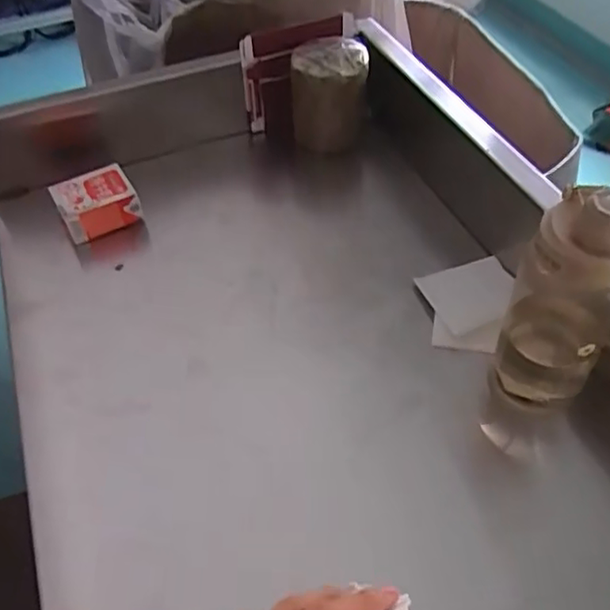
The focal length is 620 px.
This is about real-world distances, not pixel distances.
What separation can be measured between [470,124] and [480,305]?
0.216m

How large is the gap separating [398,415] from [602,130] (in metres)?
2.001

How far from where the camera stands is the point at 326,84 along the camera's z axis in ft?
2.455

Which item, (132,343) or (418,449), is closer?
(418,449)

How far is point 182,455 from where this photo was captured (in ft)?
1.804

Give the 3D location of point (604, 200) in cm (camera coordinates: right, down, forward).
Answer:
(19.2, -6.7, 39.9)

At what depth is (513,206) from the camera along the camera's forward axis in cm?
70.9

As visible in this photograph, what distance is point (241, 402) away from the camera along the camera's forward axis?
576mm

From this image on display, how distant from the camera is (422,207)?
2.443 ft

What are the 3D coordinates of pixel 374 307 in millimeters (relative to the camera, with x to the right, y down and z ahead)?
(71, 3, 638)

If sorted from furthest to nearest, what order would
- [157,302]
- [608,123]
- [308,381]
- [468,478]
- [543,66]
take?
1. [543,66]
2. [608,123]
3. [157,302]
4. [308,381]
5. [468,478]

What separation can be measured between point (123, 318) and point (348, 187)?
32.8 cm

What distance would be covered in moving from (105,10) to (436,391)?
85.6cm

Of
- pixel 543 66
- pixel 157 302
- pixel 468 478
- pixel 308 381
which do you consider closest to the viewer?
pixel 468 478

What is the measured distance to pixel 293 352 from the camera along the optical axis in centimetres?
60.6

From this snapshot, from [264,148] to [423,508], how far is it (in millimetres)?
555

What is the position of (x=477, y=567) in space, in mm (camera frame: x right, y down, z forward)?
(134, 204, 478)

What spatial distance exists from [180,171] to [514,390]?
51.3 cm

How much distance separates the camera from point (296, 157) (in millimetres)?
852

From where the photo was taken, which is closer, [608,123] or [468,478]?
[468,478]

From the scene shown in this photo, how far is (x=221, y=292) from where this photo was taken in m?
0.665

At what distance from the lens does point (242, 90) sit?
2.712 ft
